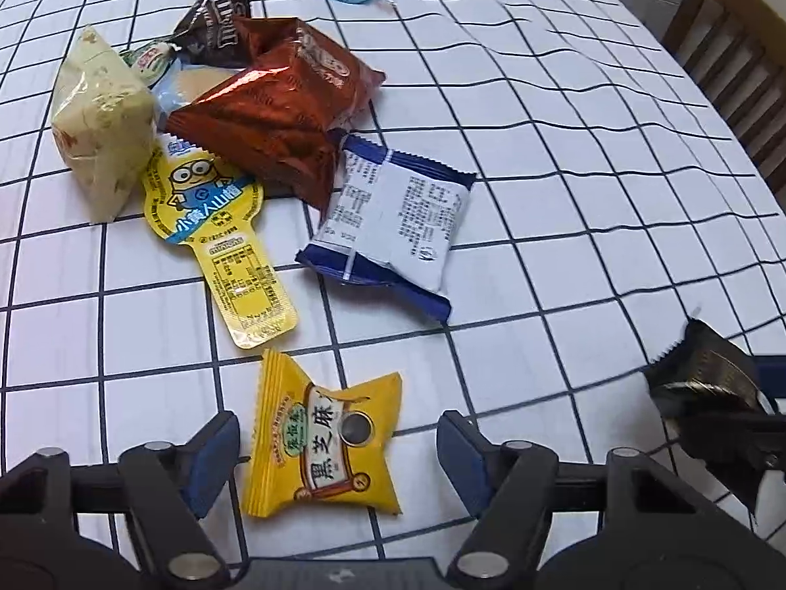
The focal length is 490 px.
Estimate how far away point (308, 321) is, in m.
0.198
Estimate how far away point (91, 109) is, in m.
0.167
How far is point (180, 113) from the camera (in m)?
0.185
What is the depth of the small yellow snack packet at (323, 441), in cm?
17.0
